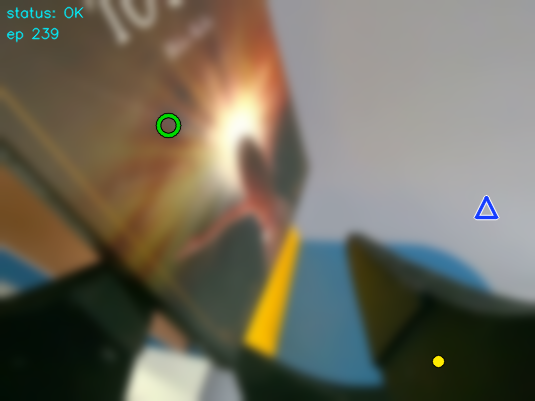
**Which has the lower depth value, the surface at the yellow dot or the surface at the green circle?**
surface at the yellow dot

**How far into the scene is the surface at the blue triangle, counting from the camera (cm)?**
55.5

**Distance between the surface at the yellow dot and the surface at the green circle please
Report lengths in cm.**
10.0

